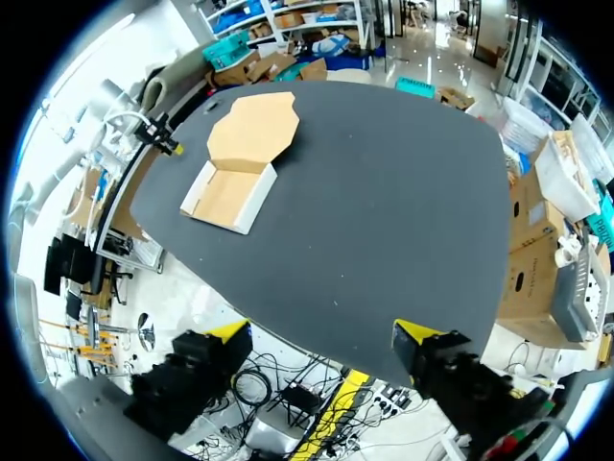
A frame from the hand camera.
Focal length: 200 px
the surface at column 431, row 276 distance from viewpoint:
28.5 centimeters
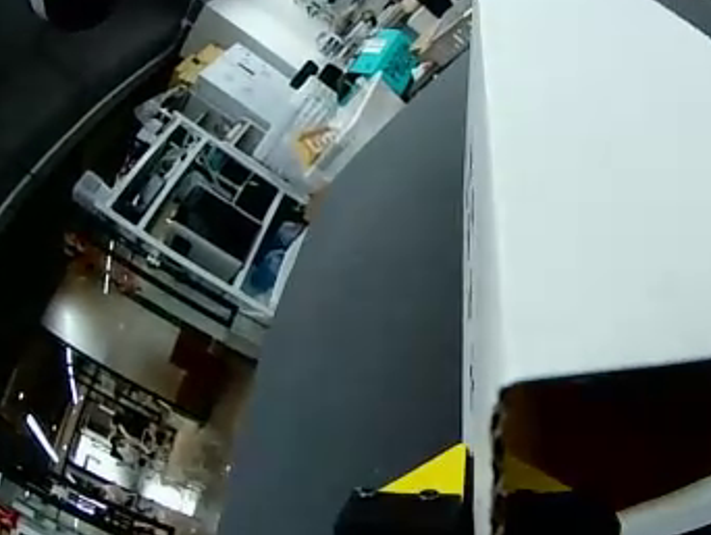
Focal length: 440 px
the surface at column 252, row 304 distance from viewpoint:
319.8 centimeters
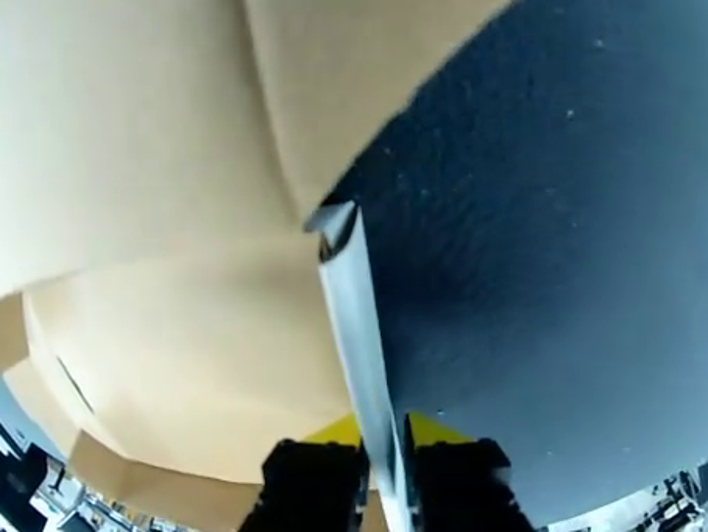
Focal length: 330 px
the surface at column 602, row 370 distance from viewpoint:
9.9 centimeters
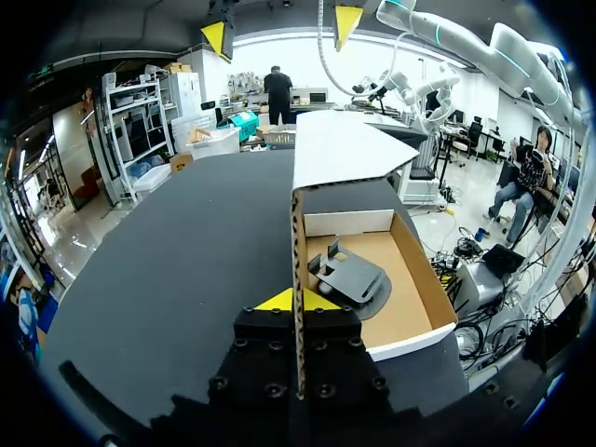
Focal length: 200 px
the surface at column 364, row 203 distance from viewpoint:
36.4 centimeters
